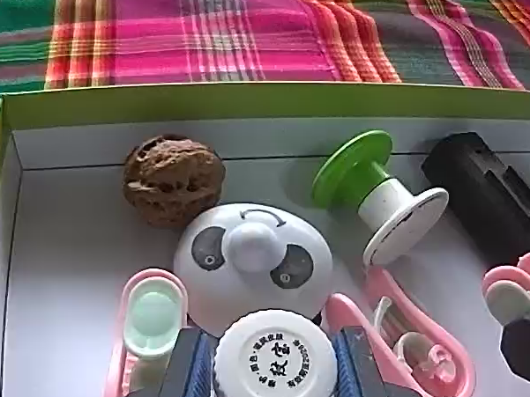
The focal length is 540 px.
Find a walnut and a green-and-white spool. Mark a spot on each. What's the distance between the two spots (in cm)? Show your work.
Walnut: at (174, 180), depth ≈ 15.5 cm
Green-and-white spool: at (376, 189), depth ≈ 16.1 cm
Difference in the image plane ≈ 6.0 cm
Depth difference = 16.1 - 15.5 = 0.6 cm
Distance = sqrt(difference in the image plane^2 + depth difference^2) = sqrt(6.0^2 + 0.6^2) = 6.0 cm
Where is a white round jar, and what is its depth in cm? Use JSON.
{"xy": [275, 374], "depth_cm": 11.0}
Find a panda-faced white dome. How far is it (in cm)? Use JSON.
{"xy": [253, 264], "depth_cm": 14.4}
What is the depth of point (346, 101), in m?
0.182
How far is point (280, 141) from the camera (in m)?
0.189
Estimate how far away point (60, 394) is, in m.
0.132
